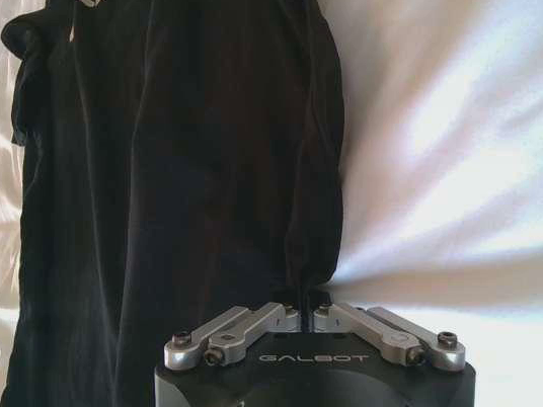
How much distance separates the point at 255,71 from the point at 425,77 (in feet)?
0.347

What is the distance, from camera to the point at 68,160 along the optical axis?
388mm

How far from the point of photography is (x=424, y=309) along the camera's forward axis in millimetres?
166

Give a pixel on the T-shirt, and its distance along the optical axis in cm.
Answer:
(165, 185), 24.5 cm

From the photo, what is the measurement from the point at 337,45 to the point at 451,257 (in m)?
0.124

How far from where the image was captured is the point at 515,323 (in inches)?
5.76

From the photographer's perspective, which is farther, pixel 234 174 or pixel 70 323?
pixel 70 323

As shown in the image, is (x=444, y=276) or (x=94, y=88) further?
(x=94, y=88)

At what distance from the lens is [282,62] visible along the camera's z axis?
0.751 feet

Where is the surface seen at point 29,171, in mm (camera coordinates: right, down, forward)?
(-267, -35, 440)

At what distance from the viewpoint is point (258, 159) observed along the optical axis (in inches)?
8.91

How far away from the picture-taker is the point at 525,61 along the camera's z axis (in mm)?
145

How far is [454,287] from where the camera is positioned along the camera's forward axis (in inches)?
6.27

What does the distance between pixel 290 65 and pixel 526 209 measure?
14.2 cm

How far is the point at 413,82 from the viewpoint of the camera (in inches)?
6.91

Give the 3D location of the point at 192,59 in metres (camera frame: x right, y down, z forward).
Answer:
(-0.053, -0.098, 0.270)

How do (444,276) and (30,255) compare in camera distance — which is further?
(30,255)

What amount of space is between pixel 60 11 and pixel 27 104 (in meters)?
0.155
